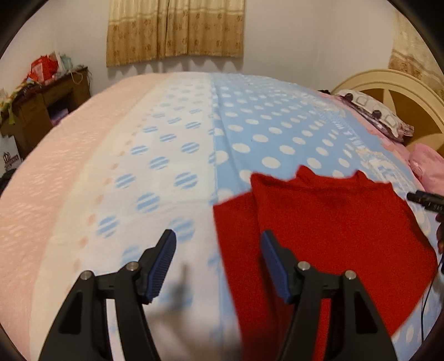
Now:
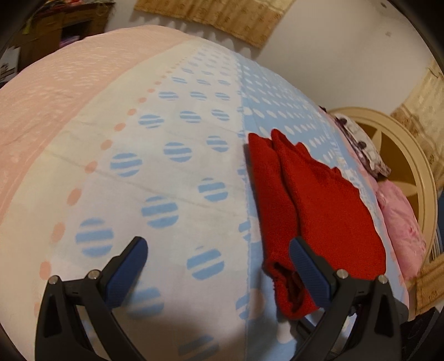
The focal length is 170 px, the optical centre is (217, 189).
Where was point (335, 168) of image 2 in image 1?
[357, 172]
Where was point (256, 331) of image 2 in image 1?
out of view
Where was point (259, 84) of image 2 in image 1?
[242, 101]
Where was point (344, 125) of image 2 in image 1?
[352, 101]
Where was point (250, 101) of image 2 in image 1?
[228, 136]
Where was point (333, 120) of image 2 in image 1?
[340, 100]
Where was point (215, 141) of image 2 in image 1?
[176, 229]
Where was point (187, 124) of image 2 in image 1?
[142, 217]
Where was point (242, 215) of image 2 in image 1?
[213, 321]
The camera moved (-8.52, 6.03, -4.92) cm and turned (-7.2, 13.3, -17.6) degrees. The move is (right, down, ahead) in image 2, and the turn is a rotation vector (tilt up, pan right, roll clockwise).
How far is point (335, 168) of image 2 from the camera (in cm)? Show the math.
In image 1: (357, 172)
Lens distortion: too large to triangulate
Estimated depth: about 34.7 cm
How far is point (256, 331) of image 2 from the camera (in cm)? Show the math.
In image 1: out of view, so can't triangulate
Estimated depth: about 10.2 cm
